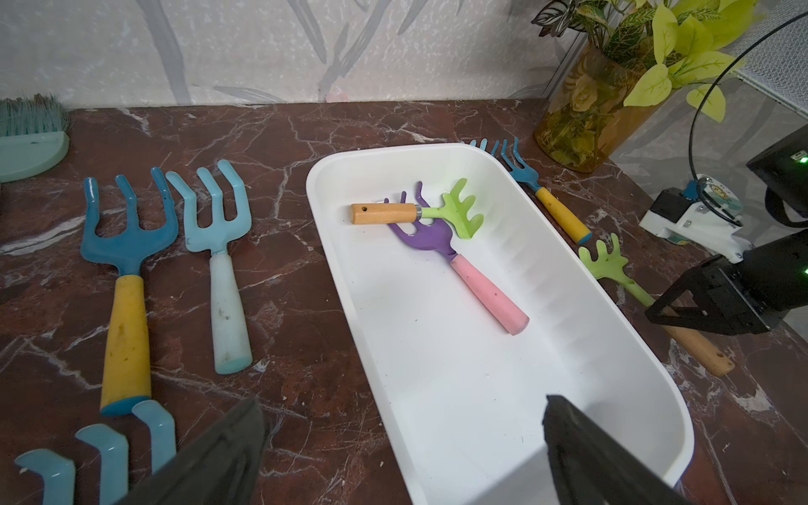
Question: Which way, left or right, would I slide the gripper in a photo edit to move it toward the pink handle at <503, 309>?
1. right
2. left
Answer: 1

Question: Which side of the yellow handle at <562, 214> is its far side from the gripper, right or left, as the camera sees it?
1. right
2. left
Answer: 1

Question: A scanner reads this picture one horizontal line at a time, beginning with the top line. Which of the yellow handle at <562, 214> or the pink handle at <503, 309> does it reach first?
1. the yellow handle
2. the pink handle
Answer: 1

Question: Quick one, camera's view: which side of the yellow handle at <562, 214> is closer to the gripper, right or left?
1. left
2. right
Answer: 1

